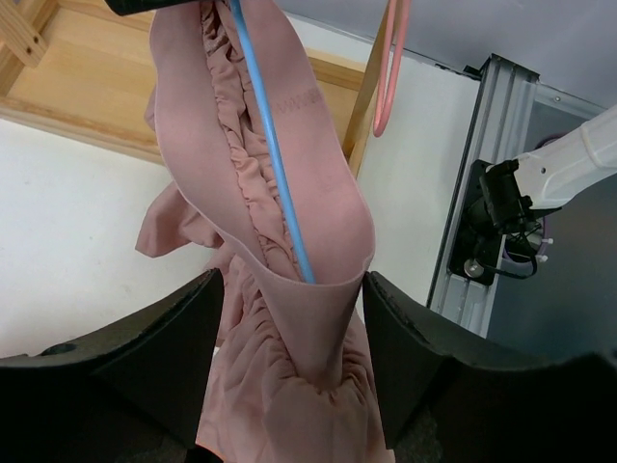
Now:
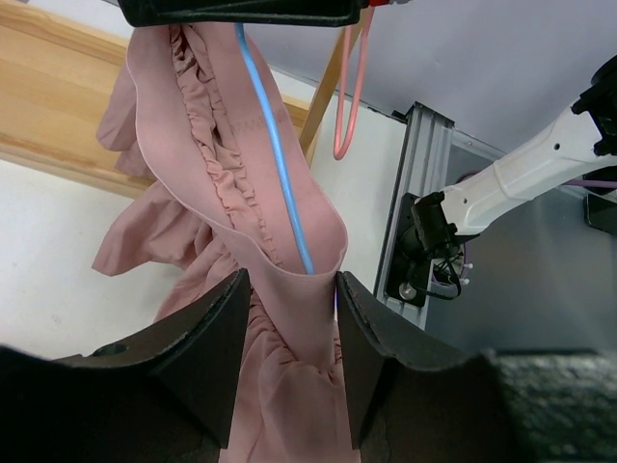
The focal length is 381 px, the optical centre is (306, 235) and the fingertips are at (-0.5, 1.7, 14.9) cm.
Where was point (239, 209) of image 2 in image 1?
[260, 201]
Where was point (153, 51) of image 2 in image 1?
[180, 31]
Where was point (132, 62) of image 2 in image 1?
[155, 45]
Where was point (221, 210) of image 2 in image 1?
[240, 201]
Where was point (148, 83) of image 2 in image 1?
[173, 66]
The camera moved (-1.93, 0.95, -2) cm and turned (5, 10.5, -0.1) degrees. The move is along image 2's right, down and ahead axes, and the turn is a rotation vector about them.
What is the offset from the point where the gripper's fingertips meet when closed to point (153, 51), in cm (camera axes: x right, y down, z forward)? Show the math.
Same point in image 1: (180, 31)
Lens distortion: small
With the camera's turn undone = (180, 31) rotated by (-5, -10.5, 0.1) degrees = (105, 57)
Shift in x = 105 - 153 = -48 px
Pixels from centre = 105 - 306 = -201 px
Depth = (focal length * move right - pixels from centre * move ahead) / shift = (381 * (-1.93) - (-201) * (-2)) / (-48) = (-735.33 - 402) / (-48) = -1137.33 / (-48) = 23.7 cm
Right of the camera ≈ -9.7 cm
Down from the camera ≈ -11.7 cm
From the fingertips = (right, down, depth) - fingertips = (-9.7, -11.7, 23.7) - (-0.5, 1.7, 14.9) = (-9.2, -13.4, 8.8) cm
Between the fingers? no
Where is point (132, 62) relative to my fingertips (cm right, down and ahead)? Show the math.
Same point in image 1: (155, 45)
Lens distortion: small
With the camera's turn undone = (155, 45) rotated by (-5, -10.5, 0.1) degrees = (76, 69)
Shift in x = 76 - 132 = -56 px
Pixels from centre = 76 - 306 = -230 px
Depth = (focal length * move right - pixels from centre * move ahead) / shift = (381 * (-1.93) - (-230) * (-2)) / (-56) = (-735.33 - 460) / (-56) = -1195.33 / (-56) = 21.3 cm
Right of the camera ≈ -9.9 cm
Down from the camera ≈ -9.9 cm
From the fingertips = (right, down, depth) - fingertips = (-9.9, -9.9, 21.3) - (-0.5, 1.7, 14.9) = (-9.4, -11.6, 6.4) cm
Between the fingers? no
